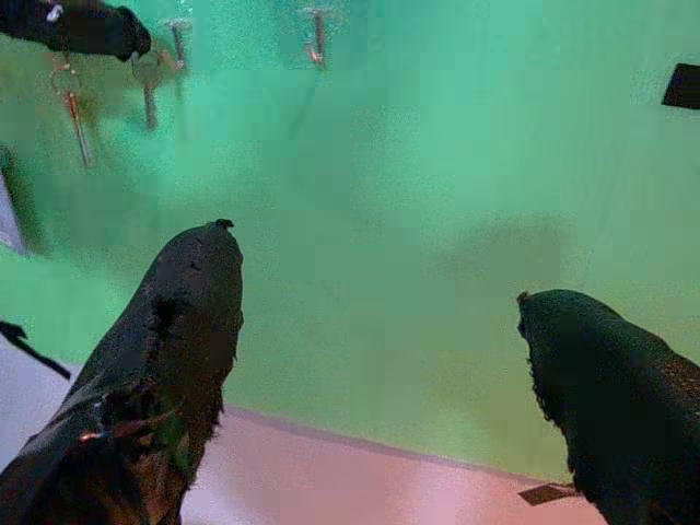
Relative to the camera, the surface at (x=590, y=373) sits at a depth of 7.5 centimetres.
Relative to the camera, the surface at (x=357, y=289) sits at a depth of 29.8 centimetres.
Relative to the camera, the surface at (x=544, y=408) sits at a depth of 8.8 centimetres.
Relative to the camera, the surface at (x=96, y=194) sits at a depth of 32.6 centimetres.
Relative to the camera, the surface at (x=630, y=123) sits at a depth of 21.0 centimetres.
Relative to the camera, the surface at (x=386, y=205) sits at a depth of 26.5 centimetres.
